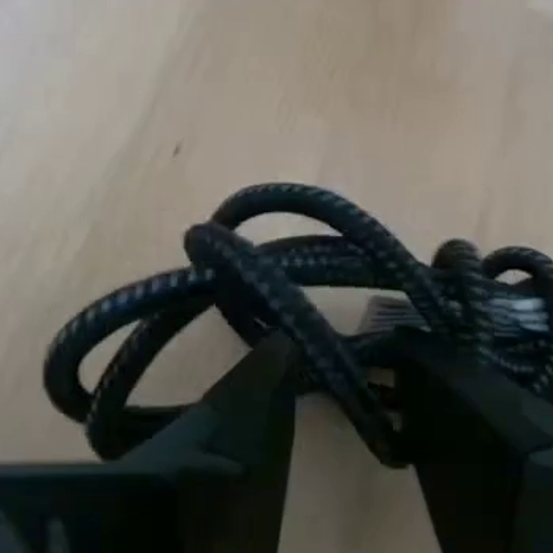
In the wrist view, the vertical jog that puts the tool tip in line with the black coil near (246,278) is 2.4 cm up.
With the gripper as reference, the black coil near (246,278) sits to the left.
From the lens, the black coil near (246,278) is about 8.3 cm away.
